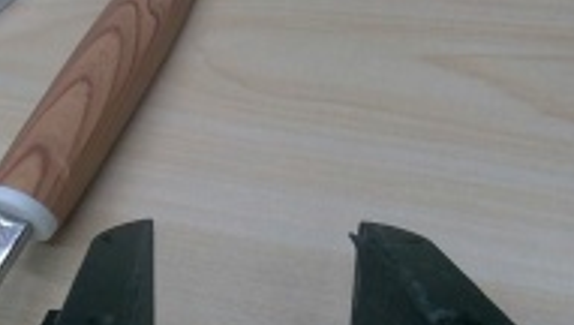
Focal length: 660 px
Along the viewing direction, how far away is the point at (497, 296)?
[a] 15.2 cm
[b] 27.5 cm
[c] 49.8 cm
a
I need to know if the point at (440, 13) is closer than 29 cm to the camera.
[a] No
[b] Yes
b
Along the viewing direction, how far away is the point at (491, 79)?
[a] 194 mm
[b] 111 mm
a
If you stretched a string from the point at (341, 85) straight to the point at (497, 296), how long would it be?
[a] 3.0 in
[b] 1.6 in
a
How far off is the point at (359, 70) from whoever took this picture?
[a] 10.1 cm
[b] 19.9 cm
b
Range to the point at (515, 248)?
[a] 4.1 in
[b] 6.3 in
b
